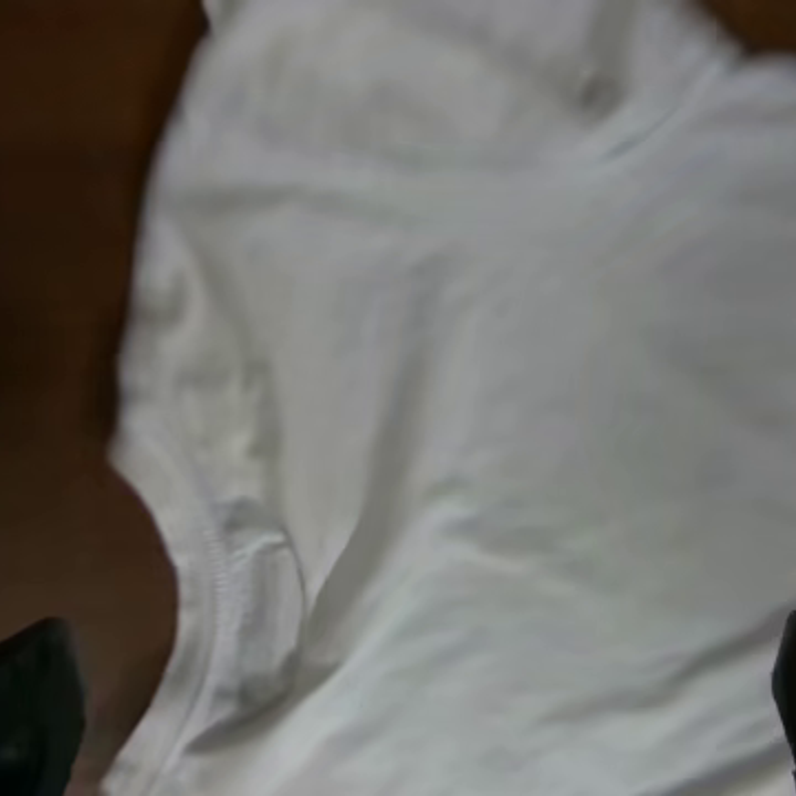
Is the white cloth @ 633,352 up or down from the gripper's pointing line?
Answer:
Move down.
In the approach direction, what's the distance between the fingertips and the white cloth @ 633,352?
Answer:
22.3 centimeters more.
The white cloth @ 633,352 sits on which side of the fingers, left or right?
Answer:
I'm going with right.
